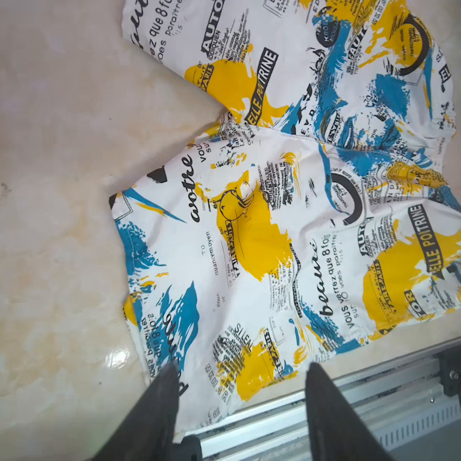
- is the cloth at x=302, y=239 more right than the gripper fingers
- yes
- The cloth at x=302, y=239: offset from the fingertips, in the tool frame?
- 7.8 centimetres to the right; 6.5 centimetres down; 21.9 centimetres forward
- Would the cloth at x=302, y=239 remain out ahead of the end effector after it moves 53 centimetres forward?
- no
